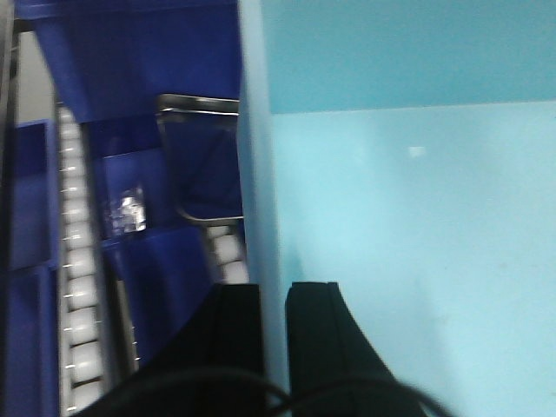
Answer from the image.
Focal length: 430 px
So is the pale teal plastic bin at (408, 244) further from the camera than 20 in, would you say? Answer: no
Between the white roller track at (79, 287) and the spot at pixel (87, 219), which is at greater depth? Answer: spot at pixel (87, 219)
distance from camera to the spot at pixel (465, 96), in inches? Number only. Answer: 9.0
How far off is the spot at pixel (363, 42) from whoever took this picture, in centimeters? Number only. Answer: 19.7
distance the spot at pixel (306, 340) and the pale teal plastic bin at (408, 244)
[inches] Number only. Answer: 5.3
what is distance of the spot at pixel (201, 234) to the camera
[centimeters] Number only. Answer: 53.4
